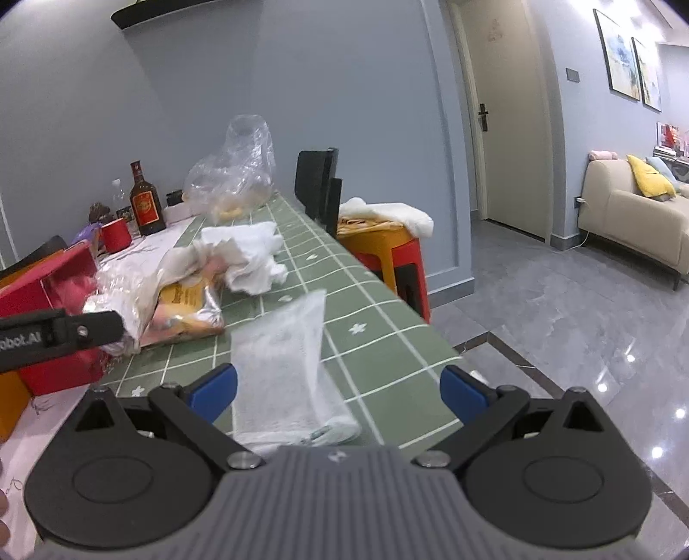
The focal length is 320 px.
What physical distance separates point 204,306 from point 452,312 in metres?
1.375

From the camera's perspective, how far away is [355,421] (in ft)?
0.521

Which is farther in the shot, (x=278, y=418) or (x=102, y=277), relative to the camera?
(x=102, y=277)

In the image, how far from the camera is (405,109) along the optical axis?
1.159 m

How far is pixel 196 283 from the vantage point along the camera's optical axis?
1.015 ft

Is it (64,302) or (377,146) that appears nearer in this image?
(64,302)

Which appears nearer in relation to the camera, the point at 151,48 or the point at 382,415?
the point at 382,415

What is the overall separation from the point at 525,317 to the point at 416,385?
1.413 m

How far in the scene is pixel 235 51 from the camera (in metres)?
0.877

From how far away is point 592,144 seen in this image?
5.298 feet

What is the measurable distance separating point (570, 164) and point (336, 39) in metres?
1.705

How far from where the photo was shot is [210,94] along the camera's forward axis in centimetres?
91.9

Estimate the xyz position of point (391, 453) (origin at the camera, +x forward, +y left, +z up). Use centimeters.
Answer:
(5.7, -1.0, -3.2)

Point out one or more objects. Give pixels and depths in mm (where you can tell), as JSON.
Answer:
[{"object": "green checked table", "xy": [379, 345], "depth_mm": 226}, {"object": "flat white mesh pouch", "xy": [280, 366]}]

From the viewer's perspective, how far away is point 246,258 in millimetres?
310

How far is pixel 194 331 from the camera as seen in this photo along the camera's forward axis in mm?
268

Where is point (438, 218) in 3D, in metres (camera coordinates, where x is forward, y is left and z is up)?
(1.407, -0.452, 0.329)

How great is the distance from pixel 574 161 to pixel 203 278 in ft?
7.676
